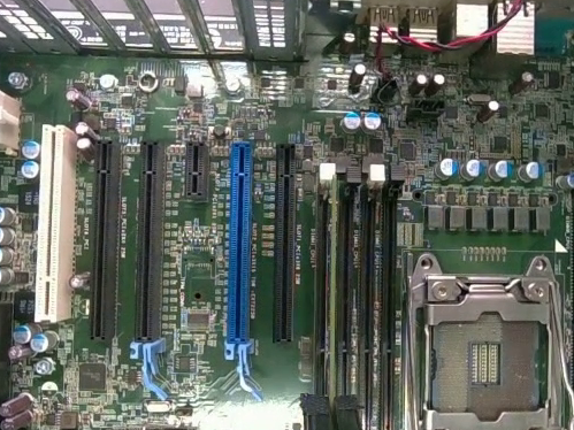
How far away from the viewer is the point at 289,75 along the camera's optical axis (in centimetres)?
22.3

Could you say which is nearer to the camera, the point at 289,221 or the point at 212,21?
the point at 212,21

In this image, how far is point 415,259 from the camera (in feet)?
0.700

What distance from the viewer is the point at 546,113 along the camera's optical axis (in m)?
0.220

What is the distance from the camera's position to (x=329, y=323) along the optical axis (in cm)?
20.6

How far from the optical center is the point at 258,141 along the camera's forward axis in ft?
0.720

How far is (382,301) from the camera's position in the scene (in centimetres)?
21.0

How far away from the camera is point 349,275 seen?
212mm

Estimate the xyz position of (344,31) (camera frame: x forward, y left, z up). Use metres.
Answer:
(0.218, -0.027, 0.087)

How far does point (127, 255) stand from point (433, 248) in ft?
0.475

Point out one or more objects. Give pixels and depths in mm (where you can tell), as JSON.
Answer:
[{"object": "socket", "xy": [483, 356], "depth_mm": 206}, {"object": "ram", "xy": [334, 291]}]

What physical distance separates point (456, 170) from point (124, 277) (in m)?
0.163

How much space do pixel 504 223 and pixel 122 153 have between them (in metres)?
0.184

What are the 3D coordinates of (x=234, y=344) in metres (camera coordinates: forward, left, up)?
(0.200, 0.023, -0.058)

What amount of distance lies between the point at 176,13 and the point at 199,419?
0.176 m

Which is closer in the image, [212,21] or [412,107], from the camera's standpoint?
[212,21]

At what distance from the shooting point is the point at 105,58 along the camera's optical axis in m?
0.223
